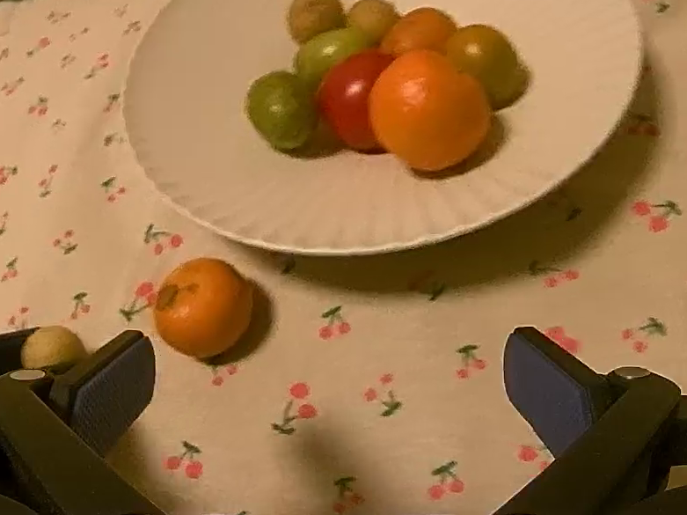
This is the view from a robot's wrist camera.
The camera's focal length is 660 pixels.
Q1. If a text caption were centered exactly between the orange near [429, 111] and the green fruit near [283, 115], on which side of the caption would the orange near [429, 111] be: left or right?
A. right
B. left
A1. A

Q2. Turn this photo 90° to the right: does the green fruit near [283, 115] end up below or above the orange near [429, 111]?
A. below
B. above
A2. B

